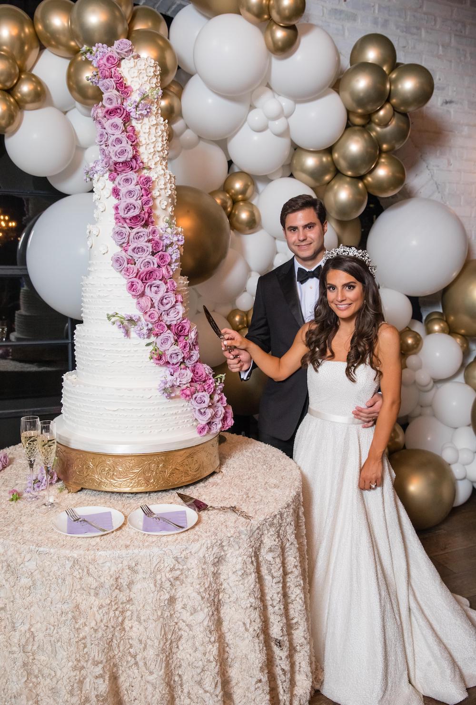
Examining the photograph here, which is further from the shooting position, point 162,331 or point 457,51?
point 457,51

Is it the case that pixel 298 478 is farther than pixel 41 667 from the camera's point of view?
Yes

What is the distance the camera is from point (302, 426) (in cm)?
261

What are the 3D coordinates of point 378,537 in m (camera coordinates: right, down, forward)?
(0.57, 0.75, 2.34)

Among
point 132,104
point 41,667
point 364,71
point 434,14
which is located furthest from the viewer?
point 434,14

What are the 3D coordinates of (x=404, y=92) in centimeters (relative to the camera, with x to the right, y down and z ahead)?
(95, -149, 331)

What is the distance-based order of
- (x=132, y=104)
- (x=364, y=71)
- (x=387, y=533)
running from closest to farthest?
(x=132, y=104) < (x=387, y=533) < (x=364, y=71)

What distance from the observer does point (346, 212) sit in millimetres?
3398

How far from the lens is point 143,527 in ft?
5.49

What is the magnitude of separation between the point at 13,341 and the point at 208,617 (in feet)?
8.15

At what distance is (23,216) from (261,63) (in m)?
1.69

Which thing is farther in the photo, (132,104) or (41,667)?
(132,104)

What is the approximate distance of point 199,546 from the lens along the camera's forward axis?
1.60m

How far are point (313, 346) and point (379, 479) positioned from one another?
2.05 ft

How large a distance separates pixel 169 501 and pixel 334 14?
3547mm

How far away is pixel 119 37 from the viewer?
271 cm

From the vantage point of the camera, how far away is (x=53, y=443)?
1.86m

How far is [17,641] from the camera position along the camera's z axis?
5.11 feet

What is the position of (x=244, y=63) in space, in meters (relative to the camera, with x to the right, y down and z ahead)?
(0.03, -1.46, 2.92)

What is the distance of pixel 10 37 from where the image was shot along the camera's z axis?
2715 millimetres

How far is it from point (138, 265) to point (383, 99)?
84.7 inches

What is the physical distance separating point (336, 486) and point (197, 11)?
8.68ft

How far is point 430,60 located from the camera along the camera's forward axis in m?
4.35
